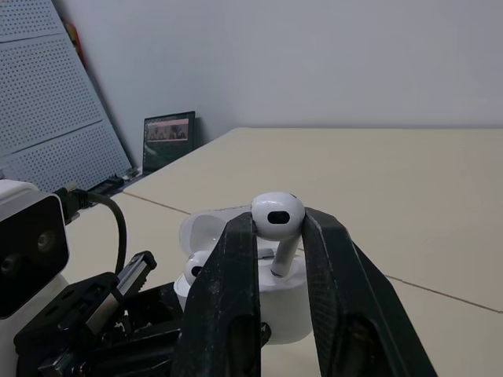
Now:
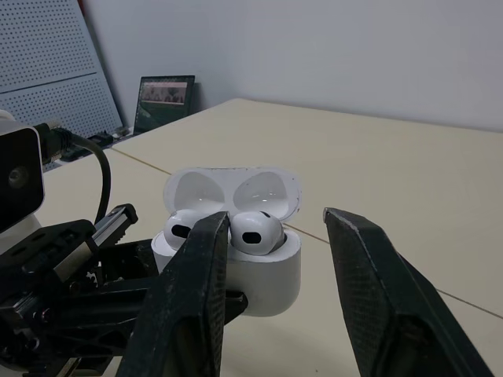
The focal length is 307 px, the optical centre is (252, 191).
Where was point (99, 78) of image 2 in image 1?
[105, 125]
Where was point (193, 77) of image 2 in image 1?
[193, 112]
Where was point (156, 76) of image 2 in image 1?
[159, 116]
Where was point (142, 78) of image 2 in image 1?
[145, 119]
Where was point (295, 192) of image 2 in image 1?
moved
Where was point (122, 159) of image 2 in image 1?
[135, 202]
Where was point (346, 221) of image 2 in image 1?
on the gripper
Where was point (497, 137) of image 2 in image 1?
[501, 133]
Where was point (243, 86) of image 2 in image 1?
[242, 115]
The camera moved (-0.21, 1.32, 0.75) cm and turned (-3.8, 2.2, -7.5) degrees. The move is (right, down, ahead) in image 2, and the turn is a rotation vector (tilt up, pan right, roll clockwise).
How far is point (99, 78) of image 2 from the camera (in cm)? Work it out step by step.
Same point in image 1: (105, 125)
Lens distortion: small
Corrected for the turn = (105, 125) rotated by (3.8, -2.2, 7.5) degrees = (99, 82)
Shift in y = 82 − 78 = 4 px, too small to triangulate
Estimated depth ≈ 125.1 cm
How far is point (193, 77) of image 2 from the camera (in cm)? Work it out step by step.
Same point in image 1: (193, 112)
Lens distortion: small
Corrected for the turn = (193, 112) rotated by (3.8, -2.2, 7.5) degrees = (192, 81)
Shift in y = 81 − 77 = 4 px, too small to triangulate
Estimated depth ≈ 92.0 cm
